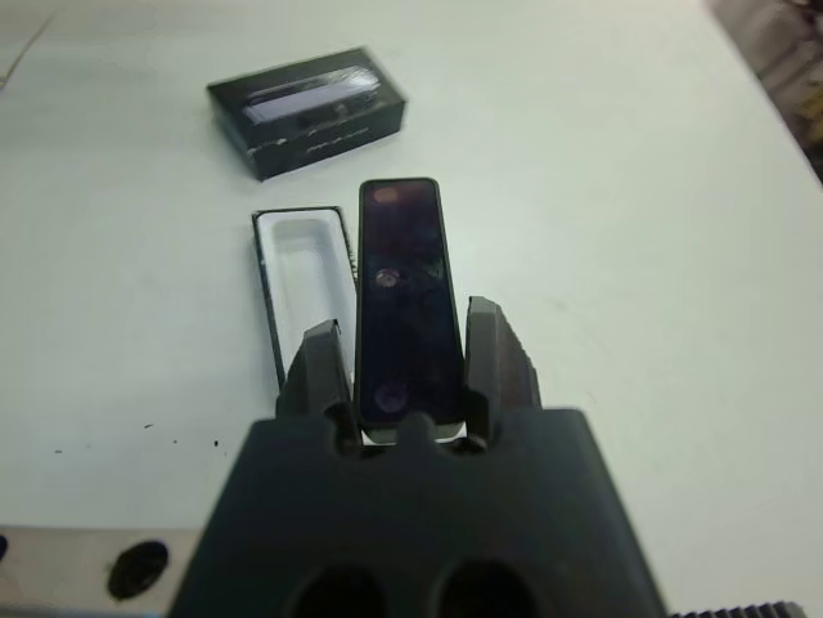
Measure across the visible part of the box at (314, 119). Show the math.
Real size ≈ 5.9 cm
Edge pixels: (295, 65), (327, 157)
Apparent size = sqrt((327 - 295)^2 + (157 - 65)^2) = 97 px
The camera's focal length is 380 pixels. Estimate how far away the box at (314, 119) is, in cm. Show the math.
Distance = focal length * real size / apparent size = 380 * 5.9 / 97 = 23.1 cm
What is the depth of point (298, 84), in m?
0.24
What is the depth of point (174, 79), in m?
0.25
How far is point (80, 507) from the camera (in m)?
0.16
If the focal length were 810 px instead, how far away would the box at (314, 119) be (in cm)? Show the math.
Distance = focal length * real size / apparent size = 810 * 5.9 / 97 = 49.3 cm
